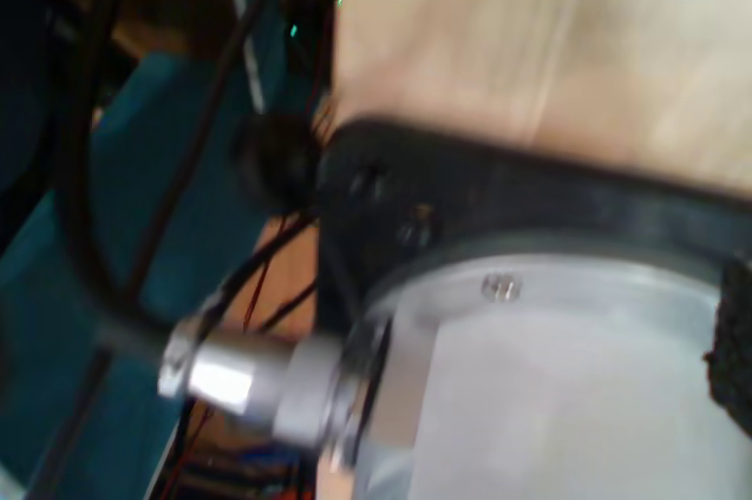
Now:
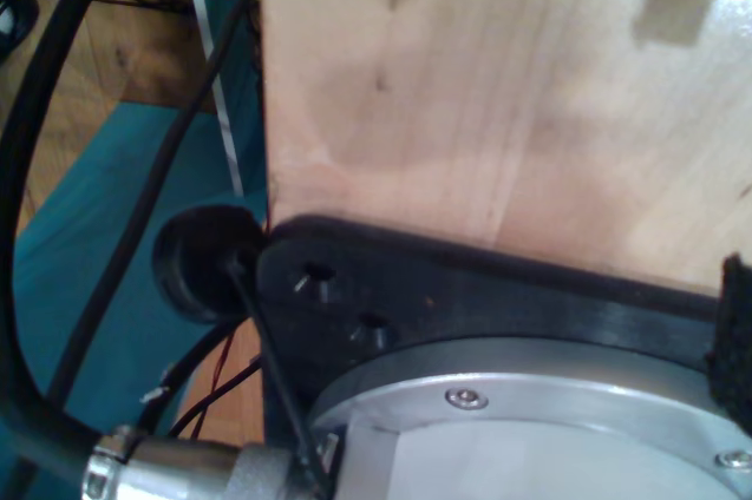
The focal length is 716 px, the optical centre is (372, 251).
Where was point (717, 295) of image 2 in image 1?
[731, 189]
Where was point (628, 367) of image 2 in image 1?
[648, 254]
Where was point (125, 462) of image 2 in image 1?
[199, 346]
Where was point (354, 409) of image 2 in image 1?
[400, 300]
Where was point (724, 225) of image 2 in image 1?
[738, 120]
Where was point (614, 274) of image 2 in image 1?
[639, 169]
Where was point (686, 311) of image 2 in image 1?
[702, 203]
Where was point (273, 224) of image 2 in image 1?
[334, 125]
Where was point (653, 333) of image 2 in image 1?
[672, 223]
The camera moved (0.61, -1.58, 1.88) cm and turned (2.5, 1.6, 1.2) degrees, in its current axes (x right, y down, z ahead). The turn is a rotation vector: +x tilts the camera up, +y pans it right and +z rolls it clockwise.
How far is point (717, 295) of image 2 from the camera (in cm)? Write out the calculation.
Same point in image 1: (731, 189)
Lens distortion: small
Without the rotation = (731, 189) rotated by (-2.5, -1.6, -1.2) degrees = (704, 214)
Shift in y = 214 - 295 = -81 px
Pixels from centre = 214 - 251 = -37 px
Depth = (focal length * move down - pixels from centre * move ahead) / shift = (716 * (-1.58) - (-37) * 1.88) / (-81) = (-1131.28 - (-69.56)) / (-81) = -1061.72 / (-81) = 13.1 cm
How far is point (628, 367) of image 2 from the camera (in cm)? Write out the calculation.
Same point in image 1: (648, 254)
Lens distortion: small
Without the rotation = (648, 254) rotated by (-2.5, -1.6, -1.2) degrees = (626, 280)
Shift in y = 280 - 367 = -87 px
Pixels from centre = 280 - 251 = 29 px
Depth = (focal length * move down - pixels from centre * move ahead) / shift = (716 * (-1.58) - 29 * 1.88) / (-87) = (-1131.28 - 54.52) / (-87) = -1185.8 / (-87) = 13.6 cm
